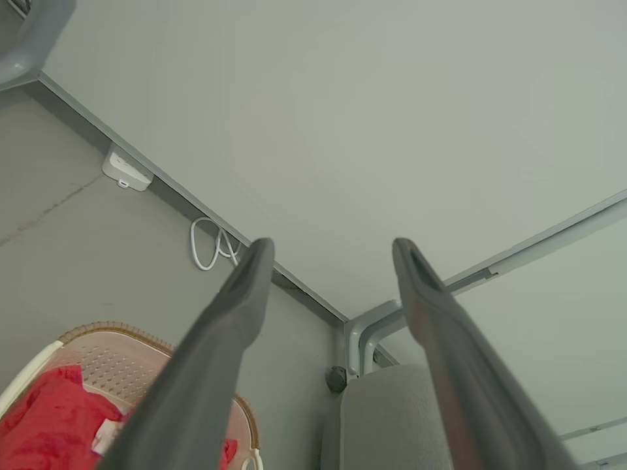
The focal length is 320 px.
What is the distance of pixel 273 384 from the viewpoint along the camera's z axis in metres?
0.748

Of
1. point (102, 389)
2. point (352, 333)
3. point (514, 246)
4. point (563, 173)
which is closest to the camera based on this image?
point (102, 389)

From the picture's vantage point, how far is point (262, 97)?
0.601 meters

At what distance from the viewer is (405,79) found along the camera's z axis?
21.80 inches

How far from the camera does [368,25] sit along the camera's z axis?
510 millimetres

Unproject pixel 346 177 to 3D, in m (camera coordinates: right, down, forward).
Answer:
(0.073, -0.125, 0.685)

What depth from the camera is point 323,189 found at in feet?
2.324

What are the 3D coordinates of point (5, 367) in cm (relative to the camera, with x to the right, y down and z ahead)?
(-40.2, 17.4, 43.6)

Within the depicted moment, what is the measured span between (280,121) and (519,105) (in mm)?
460

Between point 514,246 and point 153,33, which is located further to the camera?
point 514,246

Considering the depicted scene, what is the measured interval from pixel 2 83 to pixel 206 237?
463 mm

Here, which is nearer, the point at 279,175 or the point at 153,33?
the point at 153,33

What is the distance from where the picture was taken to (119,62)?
23.21 inches

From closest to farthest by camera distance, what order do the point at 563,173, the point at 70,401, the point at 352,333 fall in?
the point at 70,401
the point at 563,173
the point at 352,333

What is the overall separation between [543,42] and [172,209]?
2.750ft

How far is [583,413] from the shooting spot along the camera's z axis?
124.3 cm

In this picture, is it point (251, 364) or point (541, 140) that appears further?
point (251, 364)

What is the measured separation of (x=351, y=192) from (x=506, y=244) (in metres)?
0.419

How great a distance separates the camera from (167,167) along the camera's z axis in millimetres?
712

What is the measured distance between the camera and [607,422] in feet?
4.208

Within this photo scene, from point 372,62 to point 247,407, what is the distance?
599 mm

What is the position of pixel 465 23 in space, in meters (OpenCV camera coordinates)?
(0.253, -0.355, 0.490)

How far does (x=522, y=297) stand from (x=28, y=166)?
118.1 cm
